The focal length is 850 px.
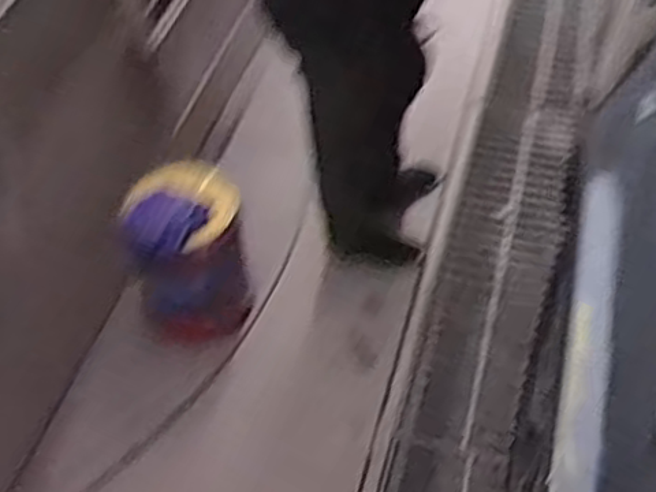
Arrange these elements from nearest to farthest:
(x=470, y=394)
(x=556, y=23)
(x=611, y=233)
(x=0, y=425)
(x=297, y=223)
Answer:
(x=611, y=233), (x=0, y=425), (x=470, y=394), (x=297, y=223), (x=556, y=23)

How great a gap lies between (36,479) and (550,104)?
165.6cm

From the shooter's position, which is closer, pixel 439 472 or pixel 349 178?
pixel 439 472

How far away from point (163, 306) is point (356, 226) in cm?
49.8

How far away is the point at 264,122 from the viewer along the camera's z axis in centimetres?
229.7

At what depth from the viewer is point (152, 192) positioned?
5.742 ft

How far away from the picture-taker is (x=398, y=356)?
6.327 feet

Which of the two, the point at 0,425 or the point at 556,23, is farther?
the point at 556,23

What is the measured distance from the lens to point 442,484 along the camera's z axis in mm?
1759

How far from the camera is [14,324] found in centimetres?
167.8

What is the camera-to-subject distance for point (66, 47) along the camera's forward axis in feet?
5.171

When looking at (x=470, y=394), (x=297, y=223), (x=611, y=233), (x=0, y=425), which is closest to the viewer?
(x=611, y=233)

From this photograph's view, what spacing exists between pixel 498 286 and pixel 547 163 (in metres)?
0.460

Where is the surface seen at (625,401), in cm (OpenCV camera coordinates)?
(29.4, 15.4, 86.2)

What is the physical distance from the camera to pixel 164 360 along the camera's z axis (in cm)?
183.1

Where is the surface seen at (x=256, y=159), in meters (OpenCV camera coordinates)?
(-0.182, -0.220, 2.160)

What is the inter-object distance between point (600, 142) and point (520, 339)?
861 millimetres

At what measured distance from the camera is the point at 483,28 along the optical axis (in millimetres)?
2615

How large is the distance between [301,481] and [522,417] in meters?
0.468

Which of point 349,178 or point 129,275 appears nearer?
point 129,275

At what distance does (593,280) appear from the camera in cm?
98.5

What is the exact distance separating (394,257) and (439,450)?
19.11 inches

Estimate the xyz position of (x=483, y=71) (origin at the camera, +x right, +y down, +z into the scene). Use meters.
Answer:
(0.453, -0.510, 2.524)
